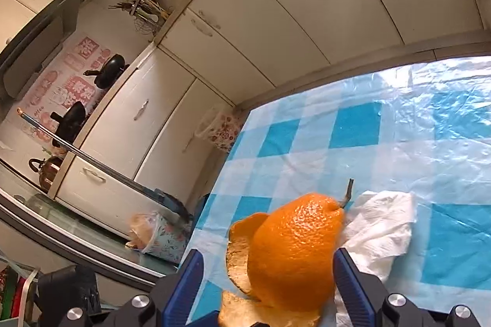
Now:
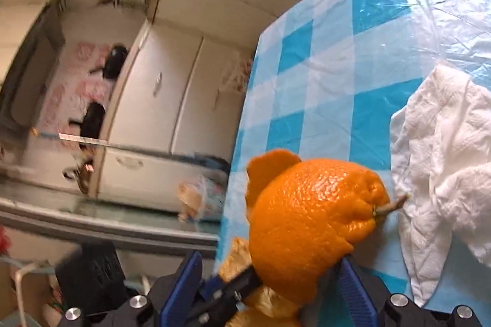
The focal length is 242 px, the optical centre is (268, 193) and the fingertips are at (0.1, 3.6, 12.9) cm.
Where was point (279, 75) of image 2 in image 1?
[258, 158]
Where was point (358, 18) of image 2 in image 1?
[336, 134]
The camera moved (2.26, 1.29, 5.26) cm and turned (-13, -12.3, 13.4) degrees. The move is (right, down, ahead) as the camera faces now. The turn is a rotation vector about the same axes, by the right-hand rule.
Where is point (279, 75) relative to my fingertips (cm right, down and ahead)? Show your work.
Match in image 1: (258, 158)
Lens distortion: too large to triangulate
Depth by eye ≈ 26.0 cm
Right of the camera ≈ 1.3 cm
Down from the camera ≈ -14.0 cm
From the fingertips = (right, down, depth) − fingertips = (1.3, -14.0, 26.0) − (0.1, 3.6, 12.9) = (1.2, -17.6, 13.1) cm
Would closing now pinch that exact spot? no
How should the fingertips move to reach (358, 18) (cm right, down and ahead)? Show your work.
Match in image 1: (336, 134)
Lens distortion: too large to triangulate
Depth by eye ≈ 15.9 cm
Right of the camera ≈ 7.9 cm
Down from the camera ≈ -15.4 cm
From the fingertips = (right, down, depth) − fingertips = (7.9, -15.4, 15.9) − (0.1, 3.6, 12.9) = (7.8, -19.0, 3.0) cm
Would closing now pinch that exact spot? no
